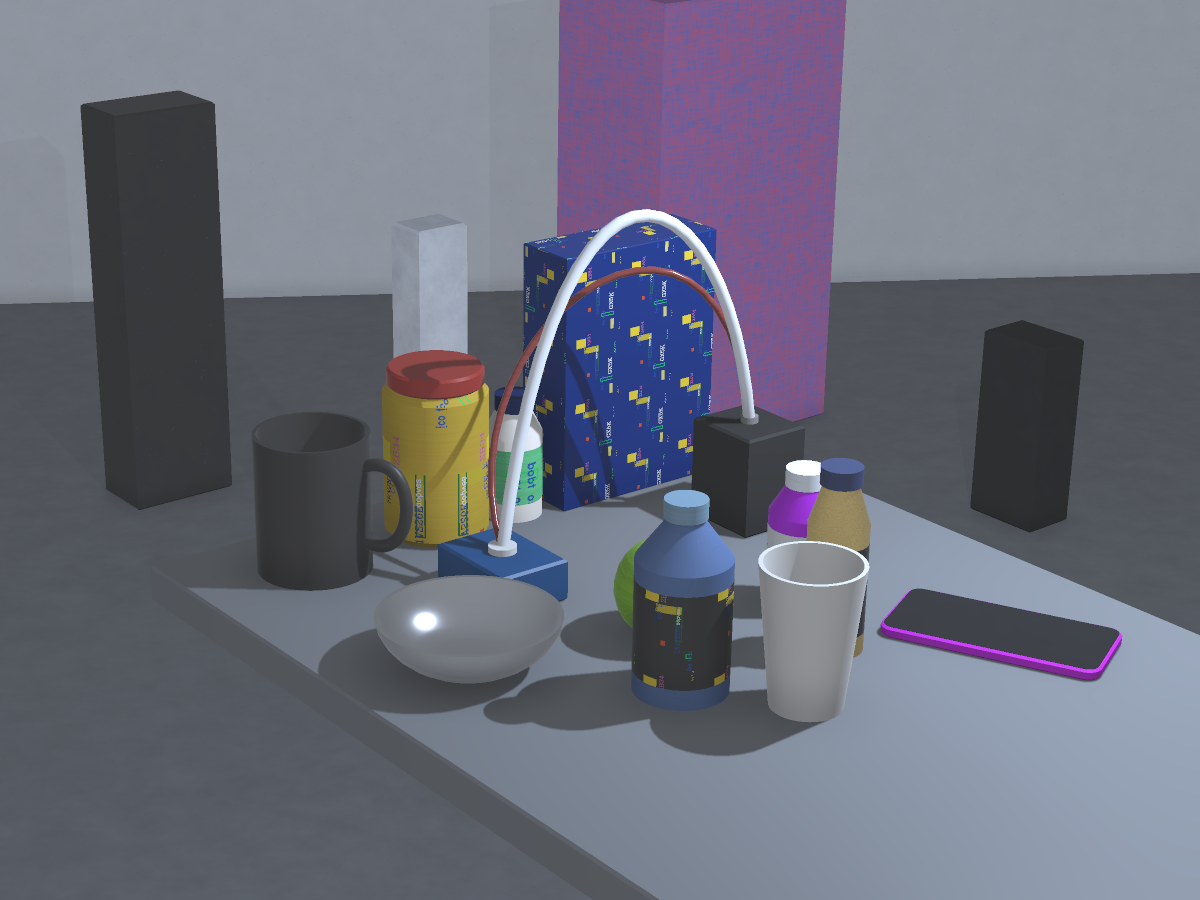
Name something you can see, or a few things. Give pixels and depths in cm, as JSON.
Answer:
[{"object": "phone", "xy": [1003, 633], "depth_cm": 160.1}, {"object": "bottle", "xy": [682, 609], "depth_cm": 147.5}]

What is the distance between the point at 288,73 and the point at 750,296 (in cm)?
132.3

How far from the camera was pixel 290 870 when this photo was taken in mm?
2906

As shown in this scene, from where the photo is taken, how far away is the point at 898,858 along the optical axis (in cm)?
133.4

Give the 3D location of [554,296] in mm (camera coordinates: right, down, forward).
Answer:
(-35, -120, 1762)

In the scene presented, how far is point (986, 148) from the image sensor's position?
17.346ft

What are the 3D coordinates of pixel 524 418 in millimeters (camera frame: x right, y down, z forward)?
(-55, -23, 1646)

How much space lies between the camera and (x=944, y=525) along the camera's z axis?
3997 millimetres

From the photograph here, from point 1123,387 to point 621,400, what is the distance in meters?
3.07

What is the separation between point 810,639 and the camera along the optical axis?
1.46 m

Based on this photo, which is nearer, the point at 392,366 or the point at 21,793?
the point at 392,366

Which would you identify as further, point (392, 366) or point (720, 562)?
point (392, 366)

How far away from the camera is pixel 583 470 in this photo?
181.5cm

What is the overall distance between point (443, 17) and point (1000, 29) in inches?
50.33

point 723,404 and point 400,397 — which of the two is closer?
point 400,397

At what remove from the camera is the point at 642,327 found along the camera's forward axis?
71.19 inches

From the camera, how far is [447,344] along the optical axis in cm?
327.2

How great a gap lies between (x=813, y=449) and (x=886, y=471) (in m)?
0.17
